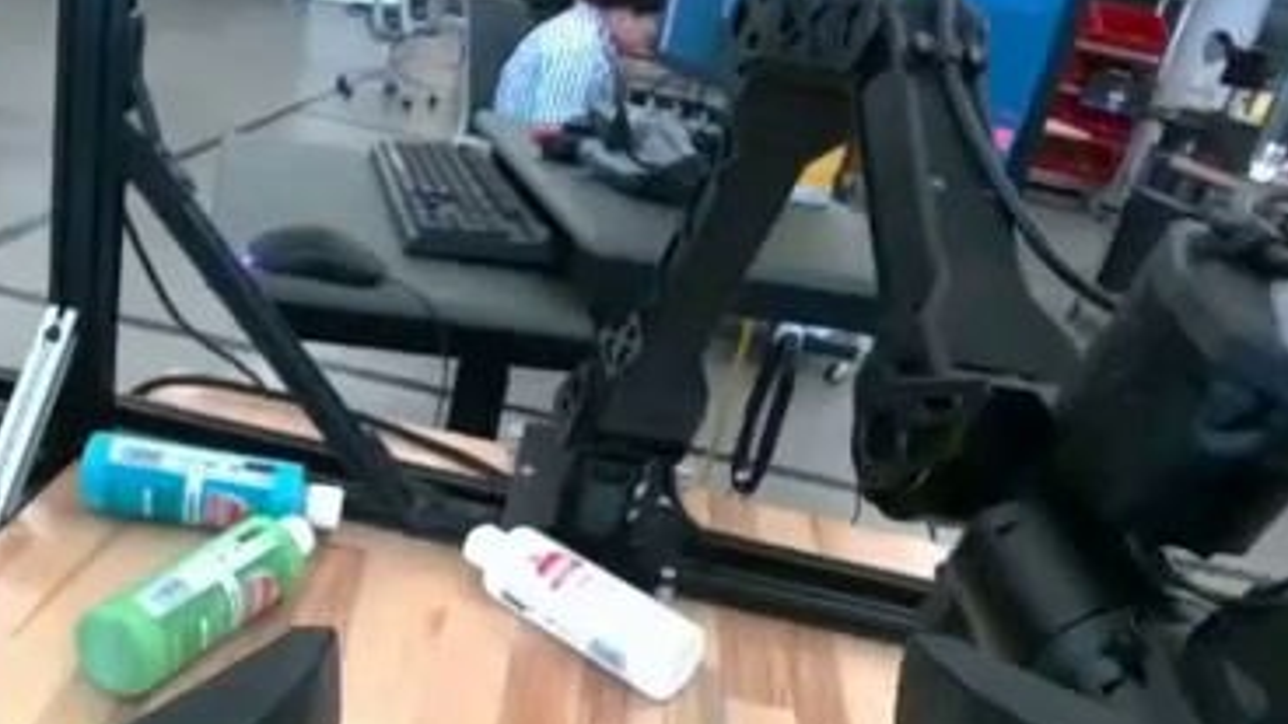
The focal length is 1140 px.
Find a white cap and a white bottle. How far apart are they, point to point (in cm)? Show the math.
White cap: at (323, 498), depth ~ 74.0 cm
White bottle: at (551, 585), depth ~ 68.8 cm
Offset in the image plane ~ 15.5 cm
Depth offset = 74.0 - 68.8 = 5.2 cm
Distance = sqrt(offset in the image plane**2 + depth offset**2) = sqrt(15.5**2 + 5.2**2) = 16.3 cm
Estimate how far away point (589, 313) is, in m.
1.099
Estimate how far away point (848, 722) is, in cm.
69.2
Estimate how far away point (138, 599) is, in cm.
57.3
